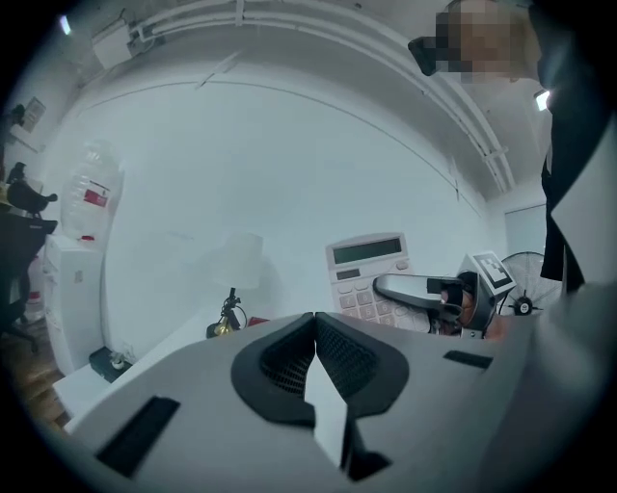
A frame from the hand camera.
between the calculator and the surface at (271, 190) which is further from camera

the surface at (271, 190)

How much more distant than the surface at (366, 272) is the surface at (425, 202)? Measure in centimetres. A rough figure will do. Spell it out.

seventy-four centimetres

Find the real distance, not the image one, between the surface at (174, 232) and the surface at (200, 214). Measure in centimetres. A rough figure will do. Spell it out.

fifteen centimetres

